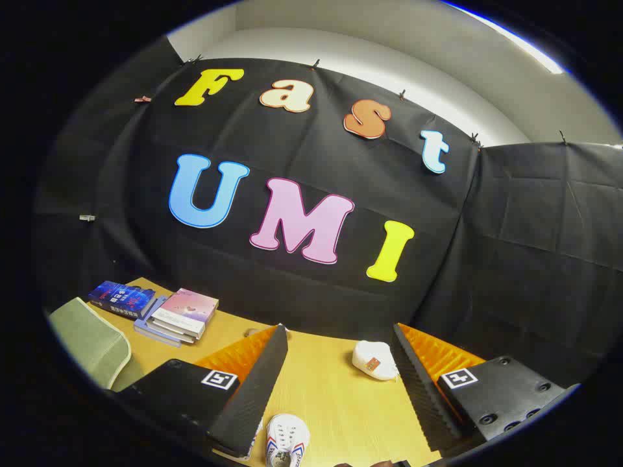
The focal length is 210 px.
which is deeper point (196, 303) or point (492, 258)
Point (492, 258)

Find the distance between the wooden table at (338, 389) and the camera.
43.1 centimeters

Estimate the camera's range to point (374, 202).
89.4 centimeters

